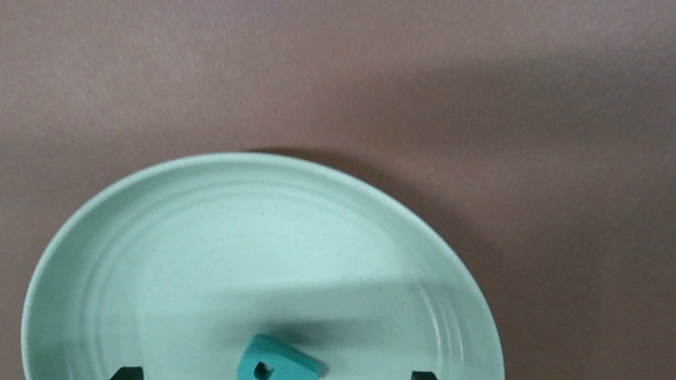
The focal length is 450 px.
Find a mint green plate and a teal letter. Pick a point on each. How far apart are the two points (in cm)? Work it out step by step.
Mint green plate: pixel (106, 278), depth ≈ 19.8 cm
Teal letter: pixel (276, 371), depth ≈ 19.7 cm
Offset in the image plane ≈ 8.5 cm
Depth offset = 19.8 - 19.7 = 0.1 cm
Total distance = sqrt(offset in the image plane^2 + depth offset^2) = sqrt(8.5^2 + 0.1^2) = 8.5 cm
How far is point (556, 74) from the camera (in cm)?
16.2
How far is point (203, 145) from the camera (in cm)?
18.4
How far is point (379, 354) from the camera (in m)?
0.198
